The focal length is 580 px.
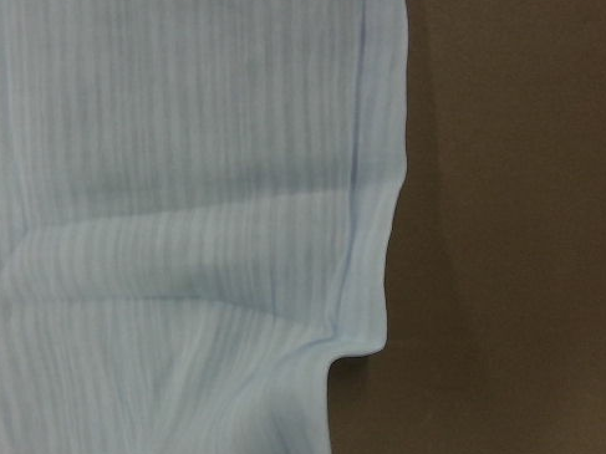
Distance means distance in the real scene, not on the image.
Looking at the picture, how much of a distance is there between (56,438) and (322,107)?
14.7 centimetres

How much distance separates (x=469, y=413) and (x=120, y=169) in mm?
136

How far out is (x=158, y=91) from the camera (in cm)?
18.1

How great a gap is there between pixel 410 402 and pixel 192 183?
9.8 cm

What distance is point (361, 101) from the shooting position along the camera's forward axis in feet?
0.57

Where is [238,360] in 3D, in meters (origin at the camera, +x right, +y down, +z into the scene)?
(-0.021, 0.043, 0.186)

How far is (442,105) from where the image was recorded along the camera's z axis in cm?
17.4

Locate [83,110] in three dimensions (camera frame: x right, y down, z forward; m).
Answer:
(-0.072, -0.038, 0.185)

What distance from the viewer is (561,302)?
177 mm

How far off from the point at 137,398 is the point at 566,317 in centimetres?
14.0

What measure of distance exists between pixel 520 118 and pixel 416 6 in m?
0.04

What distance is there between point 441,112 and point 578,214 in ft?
0.16

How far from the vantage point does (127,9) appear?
18.0 cm

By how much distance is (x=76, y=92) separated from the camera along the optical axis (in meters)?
0.18

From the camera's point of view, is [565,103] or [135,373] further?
[135,373]

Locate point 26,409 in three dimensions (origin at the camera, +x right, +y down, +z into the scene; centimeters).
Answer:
(-9.8, 6.5, 20.0)

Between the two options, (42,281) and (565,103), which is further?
(42,281)

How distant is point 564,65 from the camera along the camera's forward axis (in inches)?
6.66

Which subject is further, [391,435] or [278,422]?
[391,435]

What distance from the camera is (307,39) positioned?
17.5 centimetres

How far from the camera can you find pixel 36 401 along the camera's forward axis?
199 mm
